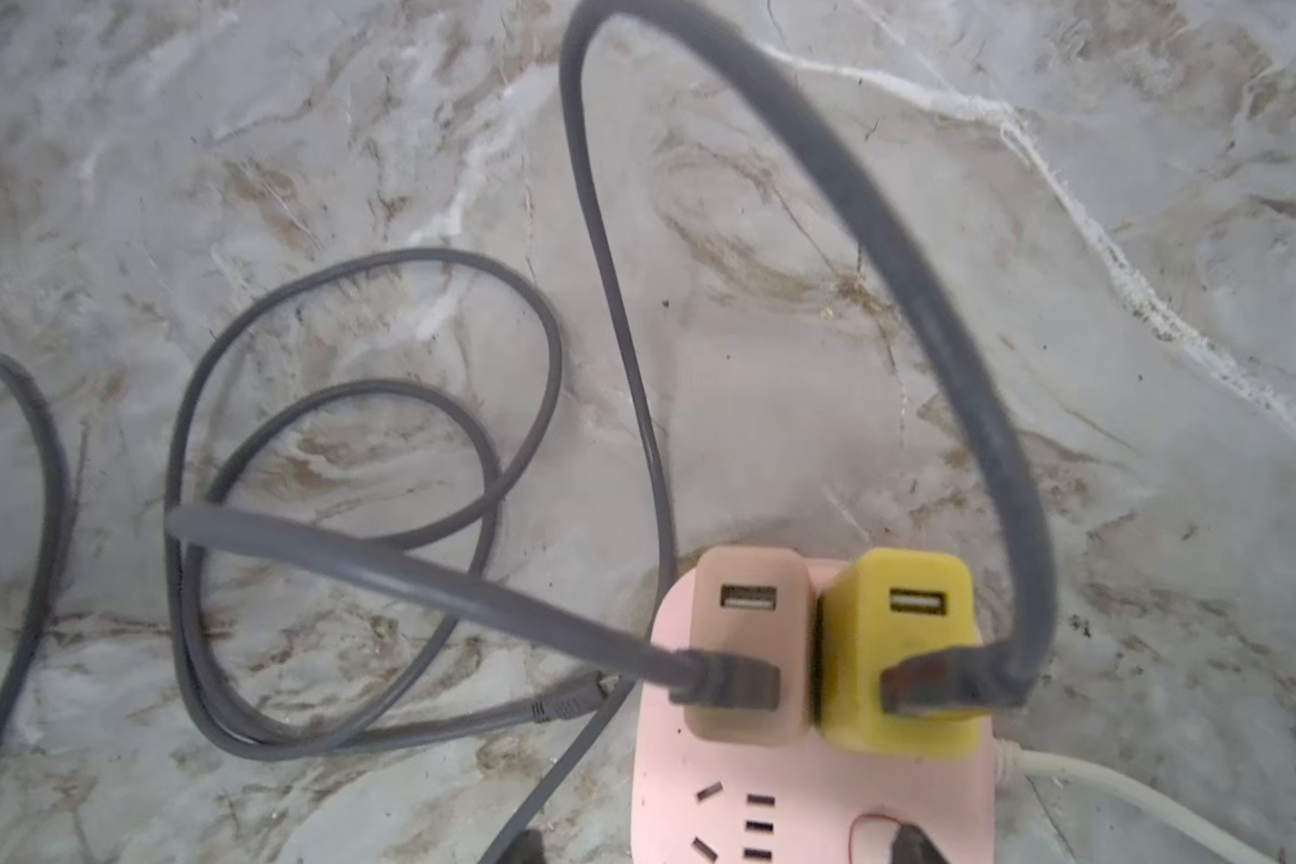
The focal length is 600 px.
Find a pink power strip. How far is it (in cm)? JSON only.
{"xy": [760, 827], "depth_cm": 16.2}
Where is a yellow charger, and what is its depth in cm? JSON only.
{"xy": [897, 606], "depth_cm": 12.9}
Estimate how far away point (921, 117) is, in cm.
25.9
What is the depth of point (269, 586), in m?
0.228
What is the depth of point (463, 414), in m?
0.237
